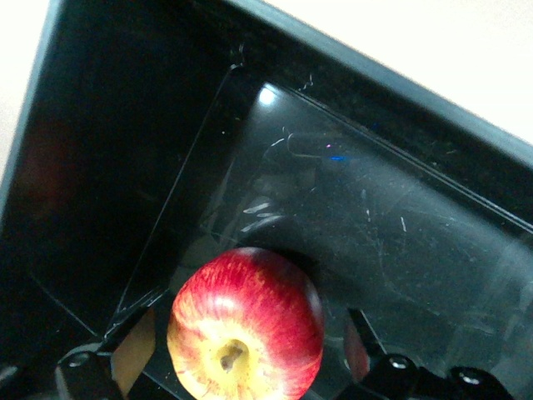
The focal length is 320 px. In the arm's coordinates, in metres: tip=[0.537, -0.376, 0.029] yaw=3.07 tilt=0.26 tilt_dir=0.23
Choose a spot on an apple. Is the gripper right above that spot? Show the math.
Apple: at (246, 326)
Going straight down, the gripper lands at: (248, 325)
Offset right in the image: about 0.010 m
Offset up in the image: about 0.019 m
Image right, in the arm's axes = (cos(yaw), sin(yaw)) = (cos(3.07), sin(3.07)) = (-0.997, 0.072)
Image up, in the arm's axes = (-sin(yaw), cos(yaw)) = (-0.072, -0.997)
Move = offset right * image right + offset up * image up = 0.010 * (-0.997, 0.072) + 0.019 * (-0.072, -0.997) = (-0.011, -0.018) m
Target = tip + move = (0.537, -0.376) + (-0.011, -0.018) = (0.526, -0.394) m
Length of the move = sqrt((-0.011)^2 + (-0.018)^2) = 0.021 m
Lined up (within 0.02 m)? 0.021 >= 0.02, so no
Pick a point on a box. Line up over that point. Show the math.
Box: at (126, 150)
Going straight down, the gripper lands at: (248, 325)
Offset right in the image: about -0.046 m
Offset up in the image: about 0.089 m
Image right, in the arm's axes = (cos(yaw), sin(yaw)) = (cos(3.07), sin(3.07)) = (-0.997, 0.072)
Image up, in the arm's axes = (-sin(yaw), cos(yaw)) = (-0.072, -0.997)
Move = offset right * image right + offset up * image up = -0.046 * (-0.997, 0.072) + 0.089 * (-0.072, -0.997) = (0.039, -0.092) m
Target = tip + move = (0.537, -0.376) + (0.039, -0.092) = (0.576, -0.468) m
Length of the move = sqrt(0.039^2 + (-0.092)^2) = 0.100 m
Lined up to begin with (within 0.02 m)? 0.100 >= 0.02, so no
